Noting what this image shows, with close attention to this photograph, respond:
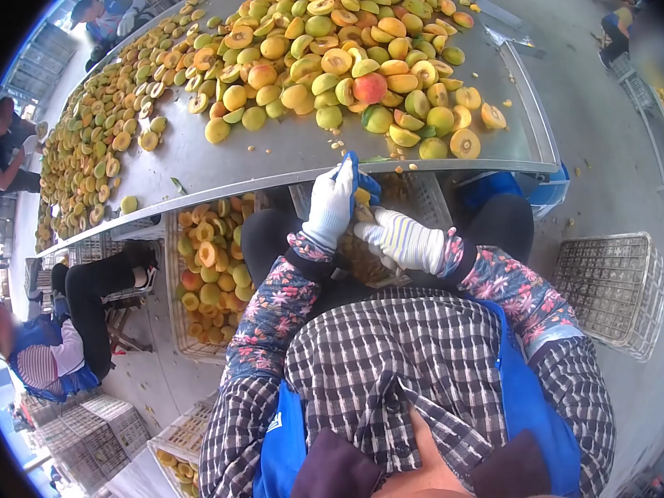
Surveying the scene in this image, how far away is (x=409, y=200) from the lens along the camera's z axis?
0.859m

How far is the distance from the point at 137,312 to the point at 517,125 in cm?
167.4

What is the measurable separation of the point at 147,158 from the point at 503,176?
101.4 centimetres

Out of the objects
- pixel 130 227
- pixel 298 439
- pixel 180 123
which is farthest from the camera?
pixel 130 227

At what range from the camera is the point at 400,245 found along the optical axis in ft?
1.021

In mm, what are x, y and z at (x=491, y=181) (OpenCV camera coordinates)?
(469, -207, 630)

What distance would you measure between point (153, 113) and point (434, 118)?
2.645 feet

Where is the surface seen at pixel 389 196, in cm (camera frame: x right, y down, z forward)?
(19.7, -18.0, 84.9)

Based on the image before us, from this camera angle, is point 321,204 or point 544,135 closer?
point 321,204

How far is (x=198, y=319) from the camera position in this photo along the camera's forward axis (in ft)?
2.507

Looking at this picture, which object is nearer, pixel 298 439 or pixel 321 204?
pixel 298 439

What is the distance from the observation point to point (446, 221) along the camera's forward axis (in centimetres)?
59.0

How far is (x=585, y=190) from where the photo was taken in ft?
2.469

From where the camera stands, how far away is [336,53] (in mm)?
425

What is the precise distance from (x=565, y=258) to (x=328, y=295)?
101.1 centimetres

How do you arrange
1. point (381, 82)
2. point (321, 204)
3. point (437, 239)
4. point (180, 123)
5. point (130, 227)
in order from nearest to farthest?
1. point (437, 239)
2. point (321, 204)
3. point (381, 82)
4. point (180, 123)
5. point (130, 227)

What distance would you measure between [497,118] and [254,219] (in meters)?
0.555

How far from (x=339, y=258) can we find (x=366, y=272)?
1.430 feet

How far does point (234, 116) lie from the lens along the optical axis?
0.505 m

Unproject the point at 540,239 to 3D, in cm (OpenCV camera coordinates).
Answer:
(87.4, -4.9, 80.9)

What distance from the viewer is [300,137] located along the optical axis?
50.8cm

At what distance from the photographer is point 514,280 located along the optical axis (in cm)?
26.7
